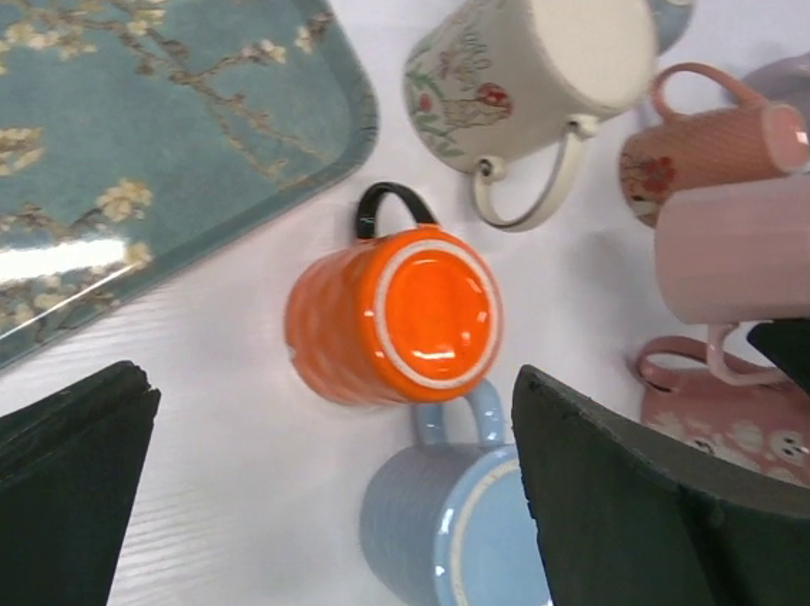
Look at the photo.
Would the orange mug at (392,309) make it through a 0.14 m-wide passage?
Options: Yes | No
Yes
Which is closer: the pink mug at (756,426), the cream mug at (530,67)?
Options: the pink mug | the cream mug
the cream mug
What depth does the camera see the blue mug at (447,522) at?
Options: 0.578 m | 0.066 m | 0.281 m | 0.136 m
0.281 m
